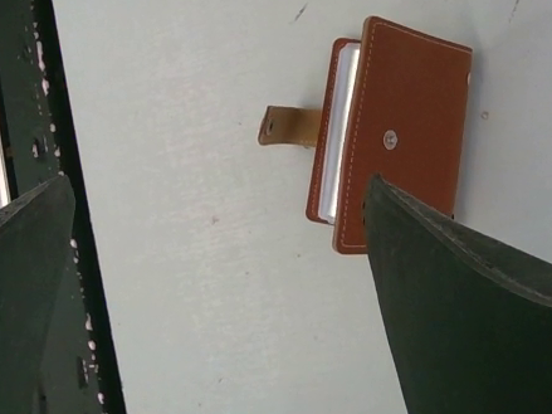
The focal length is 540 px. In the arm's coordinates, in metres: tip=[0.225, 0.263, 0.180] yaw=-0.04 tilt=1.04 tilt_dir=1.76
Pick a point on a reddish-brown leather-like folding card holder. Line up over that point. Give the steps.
Reddish-brown leather-like folding card holder: at (389, 122)
Where the gripper would land: (319, 189)
Offset right in the image ≈ 0.040 m
Offset up in the image ≈ 0.030 m
Image right, in the arm's axes = (cos(yaw), sin(yaw)) = (cos(-0.04), sin(-0.04)) = (0.999, -0.040)
Image up, in the arm's axes = (-sin(yaw), cos(yaw)) = (0.040, 0.999)
Move = offset right * image right + offset up * image up = 0.040 * (0.999, -0.040) + 0.030 * (0.040, 0.999) = (0.041, 0.028) m
Goal = tip + move = (0.225, 0.263) + (0.041, 0.028) = (0.266, 0.291) m
Distance to move = sqrt(0.041^2 + 0.028^2) = 0.050 m
Already lined up (within 0.02 m)? 0.050 >= 0.02, so no
